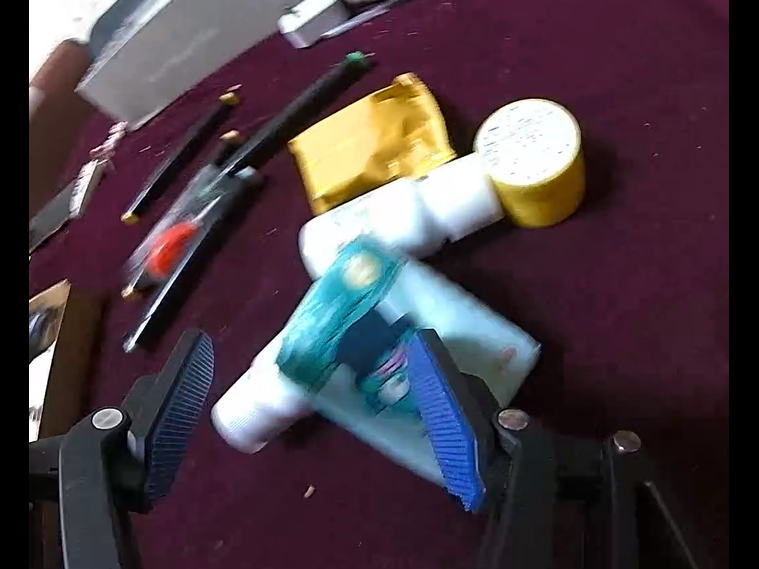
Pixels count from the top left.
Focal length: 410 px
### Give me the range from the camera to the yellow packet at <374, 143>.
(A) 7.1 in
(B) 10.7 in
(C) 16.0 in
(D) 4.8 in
A

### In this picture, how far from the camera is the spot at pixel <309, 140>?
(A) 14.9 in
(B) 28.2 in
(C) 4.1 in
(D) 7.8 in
D

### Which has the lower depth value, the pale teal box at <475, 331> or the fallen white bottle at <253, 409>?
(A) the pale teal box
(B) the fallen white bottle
A

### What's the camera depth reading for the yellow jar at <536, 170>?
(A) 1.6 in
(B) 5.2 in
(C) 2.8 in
B

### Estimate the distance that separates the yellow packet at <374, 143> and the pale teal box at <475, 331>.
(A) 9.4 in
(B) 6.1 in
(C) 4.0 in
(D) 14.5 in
C

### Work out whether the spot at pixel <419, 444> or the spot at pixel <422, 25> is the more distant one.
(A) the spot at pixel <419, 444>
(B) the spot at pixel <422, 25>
B

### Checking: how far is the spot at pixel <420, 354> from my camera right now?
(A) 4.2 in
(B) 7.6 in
A

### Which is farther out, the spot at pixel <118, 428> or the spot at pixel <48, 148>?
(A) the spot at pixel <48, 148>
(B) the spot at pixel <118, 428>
A

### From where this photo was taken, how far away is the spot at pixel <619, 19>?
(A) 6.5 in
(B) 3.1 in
A

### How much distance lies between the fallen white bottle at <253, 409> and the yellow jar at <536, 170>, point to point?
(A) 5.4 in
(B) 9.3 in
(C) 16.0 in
A

